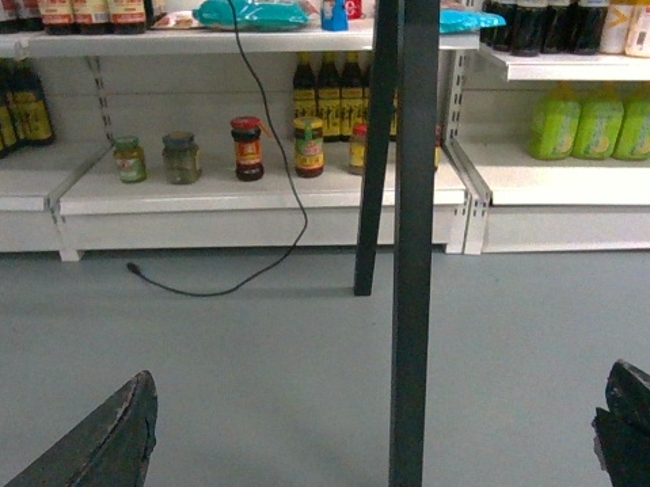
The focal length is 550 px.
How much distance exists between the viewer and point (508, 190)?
1.21 meters

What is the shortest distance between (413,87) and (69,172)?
1065mm

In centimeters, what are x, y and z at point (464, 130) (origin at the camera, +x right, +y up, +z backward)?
(39.9, 32.3, -156.0)

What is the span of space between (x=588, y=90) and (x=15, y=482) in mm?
1496

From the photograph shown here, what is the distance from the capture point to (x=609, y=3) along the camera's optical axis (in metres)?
1.21

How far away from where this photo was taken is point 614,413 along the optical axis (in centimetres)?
9.6

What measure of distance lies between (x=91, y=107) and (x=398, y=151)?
3.998 ft

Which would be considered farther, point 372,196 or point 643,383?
point 372,196

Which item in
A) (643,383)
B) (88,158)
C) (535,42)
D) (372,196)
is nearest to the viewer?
(643,383)

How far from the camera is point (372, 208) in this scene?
995 millimetres

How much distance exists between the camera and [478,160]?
1.38 m

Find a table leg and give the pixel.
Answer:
[415, 238]

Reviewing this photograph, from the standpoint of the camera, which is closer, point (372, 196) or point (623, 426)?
point (623, 426)

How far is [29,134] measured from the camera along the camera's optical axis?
147.8cm

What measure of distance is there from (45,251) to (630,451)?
1.45 meters

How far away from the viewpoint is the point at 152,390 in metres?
0.10

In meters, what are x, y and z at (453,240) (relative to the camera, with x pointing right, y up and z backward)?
(0.308, 0.006, -1.300)

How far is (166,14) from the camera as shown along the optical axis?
1359mm
